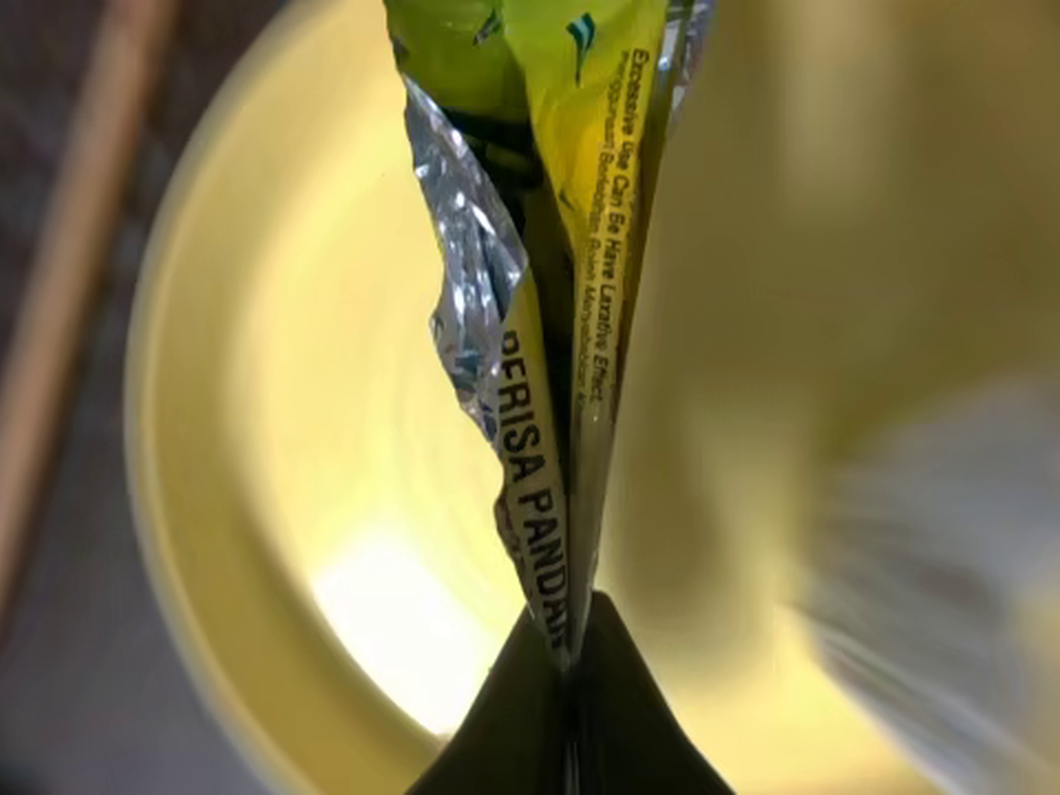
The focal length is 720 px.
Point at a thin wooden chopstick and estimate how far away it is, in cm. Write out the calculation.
Location: (38, 361)
Opposite edges: (0, 386), (61, 403)
Size in pixels = sqrt((61 - 0)^2 + (403 - 386)^2) = 63 px
True size ≈ 1.4 cm
Distance from the camera = focal length * true size / size in pixels = 720 * 1.4 / 63 = 16.0 cm
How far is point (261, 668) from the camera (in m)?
0.14
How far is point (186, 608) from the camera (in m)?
0.13
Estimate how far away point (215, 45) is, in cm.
14.0
